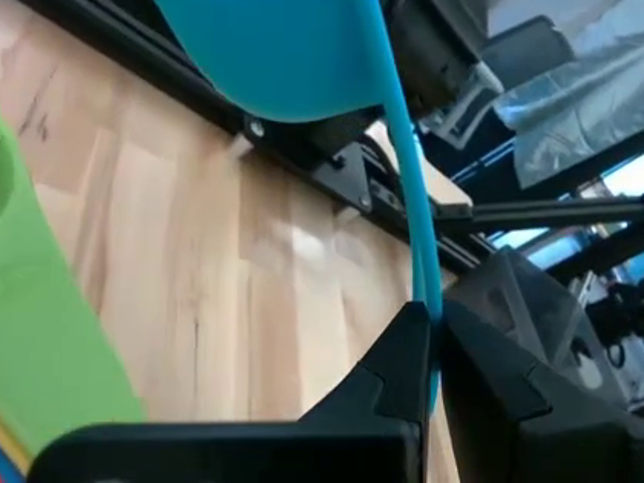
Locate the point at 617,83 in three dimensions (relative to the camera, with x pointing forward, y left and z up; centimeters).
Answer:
(145.6, -93.4, 50.2)

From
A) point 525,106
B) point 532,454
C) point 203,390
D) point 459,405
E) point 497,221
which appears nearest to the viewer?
point 532,454

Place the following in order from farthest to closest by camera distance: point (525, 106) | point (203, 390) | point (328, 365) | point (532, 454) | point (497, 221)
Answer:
point (525, 106) > point (497, 221) > point (328, 365) > point (203, 390) > point (532, 454)

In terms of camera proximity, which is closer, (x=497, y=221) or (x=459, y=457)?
(x=459, y=457)

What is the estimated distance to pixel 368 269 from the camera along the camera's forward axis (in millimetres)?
399

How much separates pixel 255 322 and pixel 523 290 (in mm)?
278

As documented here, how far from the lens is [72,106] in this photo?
0.26m

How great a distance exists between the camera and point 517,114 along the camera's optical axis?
165.5cm

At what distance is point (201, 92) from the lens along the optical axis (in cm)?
32.4

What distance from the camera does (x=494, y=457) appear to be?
65mm

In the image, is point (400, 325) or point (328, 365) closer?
point (400, 325)

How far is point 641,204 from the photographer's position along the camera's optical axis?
48.4cm

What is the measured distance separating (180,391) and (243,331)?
0.169 feet

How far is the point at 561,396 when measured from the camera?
60 mm

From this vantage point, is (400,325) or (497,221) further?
(497,221)

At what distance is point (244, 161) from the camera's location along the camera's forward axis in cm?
34.6

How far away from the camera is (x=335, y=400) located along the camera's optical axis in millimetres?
64

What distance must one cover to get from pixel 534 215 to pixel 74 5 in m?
0.41

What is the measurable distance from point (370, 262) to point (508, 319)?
0.12m

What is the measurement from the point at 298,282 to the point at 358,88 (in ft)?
0.78

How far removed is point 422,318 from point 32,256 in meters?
0.10

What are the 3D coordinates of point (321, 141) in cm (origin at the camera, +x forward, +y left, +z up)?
(36.3, -0.1, 7.2)

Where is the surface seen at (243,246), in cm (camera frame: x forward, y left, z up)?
(30.1, 4.5, -0.3)
